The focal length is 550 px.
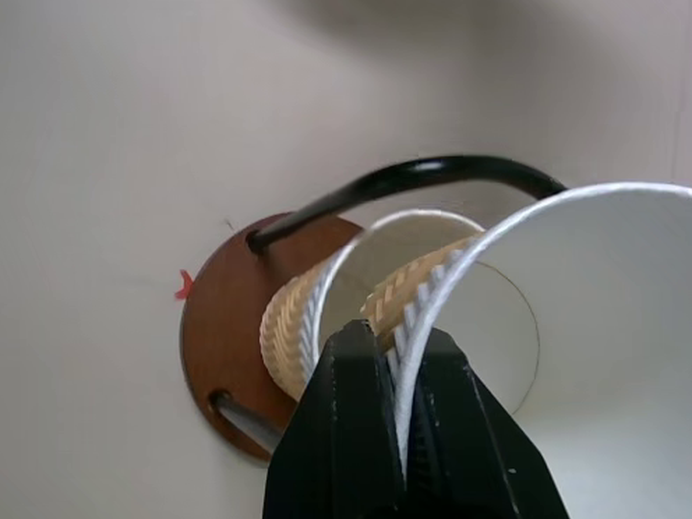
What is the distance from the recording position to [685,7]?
38.6 centimetres

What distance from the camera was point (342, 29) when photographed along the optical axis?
0.865 feet

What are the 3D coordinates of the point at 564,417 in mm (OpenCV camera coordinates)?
(54, 40, 138)

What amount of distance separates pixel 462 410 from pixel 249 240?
0.168 m

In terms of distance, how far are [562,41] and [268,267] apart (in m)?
0.231

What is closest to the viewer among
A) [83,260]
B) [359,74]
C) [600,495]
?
[600,495]

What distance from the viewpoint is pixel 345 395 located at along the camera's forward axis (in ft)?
0.223

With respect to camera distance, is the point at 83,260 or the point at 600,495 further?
the point at 83,260

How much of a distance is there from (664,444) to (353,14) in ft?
0.746

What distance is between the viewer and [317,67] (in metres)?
0.256

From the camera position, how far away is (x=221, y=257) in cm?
22.4

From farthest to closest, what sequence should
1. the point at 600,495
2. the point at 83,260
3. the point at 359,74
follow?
the point at 359,74 → the point at 83,260 → the point at 600,495

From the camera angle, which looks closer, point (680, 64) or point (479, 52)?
point (479, 52)

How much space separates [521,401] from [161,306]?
0.459ft

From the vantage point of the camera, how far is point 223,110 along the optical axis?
0.235 m

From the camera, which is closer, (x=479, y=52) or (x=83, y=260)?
(x=83, y=260)

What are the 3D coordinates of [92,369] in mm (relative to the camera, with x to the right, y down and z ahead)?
(-97, 42, 205)

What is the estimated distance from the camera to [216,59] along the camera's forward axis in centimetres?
23.6

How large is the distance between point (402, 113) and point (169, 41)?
0.113m

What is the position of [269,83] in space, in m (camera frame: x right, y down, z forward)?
(-0.034, -0.079, 0.245)

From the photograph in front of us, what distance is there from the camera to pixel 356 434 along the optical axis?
63mm

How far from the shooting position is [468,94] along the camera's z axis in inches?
11.54

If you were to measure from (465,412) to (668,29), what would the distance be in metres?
0.407
